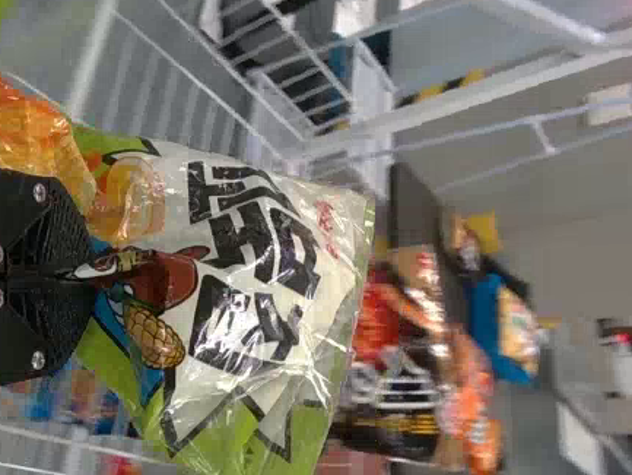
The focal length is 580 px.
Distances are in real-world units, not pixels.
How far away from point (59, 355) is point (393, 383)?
0.937 feet

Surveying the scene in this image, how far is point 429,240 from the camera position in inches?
58.18

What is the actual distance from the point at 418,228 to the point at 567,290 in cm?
89.4

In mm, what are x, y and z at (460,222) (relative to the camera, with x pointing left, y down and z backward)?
(-394, -38, -1602)

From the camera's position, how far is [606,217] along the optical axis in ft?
5.513

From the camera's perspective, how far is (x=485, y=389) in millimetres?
1428

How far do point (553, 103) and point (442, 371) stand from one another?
5.369 ft

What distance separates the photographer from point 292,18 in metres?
2.761

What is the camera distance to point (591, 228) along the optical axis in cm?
173.3

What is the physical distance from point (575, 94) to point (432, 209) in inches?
25.91

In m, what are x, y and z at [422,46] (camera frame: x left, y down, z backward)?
(-0.424, -0.764, -2.372)

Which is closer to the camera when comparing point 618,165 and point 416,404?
point 416,404

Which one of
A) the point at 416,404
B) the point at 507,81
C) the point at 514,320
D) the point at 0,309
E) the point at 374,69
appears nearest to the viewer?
the point at 0,309

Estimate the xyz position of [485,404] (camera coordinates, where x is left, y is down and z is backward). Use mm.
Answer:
(-406, 402, -1379)

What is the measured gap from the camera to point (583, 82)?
180.9 cm

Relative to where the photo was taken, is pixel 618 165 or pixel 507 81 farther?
pixel 618 165

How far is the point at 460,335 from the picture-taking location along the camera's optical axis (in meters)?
1.417

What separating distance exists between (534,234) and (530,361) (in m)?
0.406

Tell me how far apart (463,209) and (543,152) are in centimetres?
30.1

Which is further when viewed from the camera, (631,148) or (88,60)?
(631,148)

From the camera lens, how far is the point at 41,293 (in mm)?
143

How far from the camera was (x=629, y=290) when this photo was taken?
200.7cm

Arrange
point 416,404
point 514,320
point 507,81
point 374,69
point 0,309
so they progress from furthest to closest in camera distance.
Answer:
point 374,69 → point 514,320 → point 507,81 → point 416,404 → point 0,309
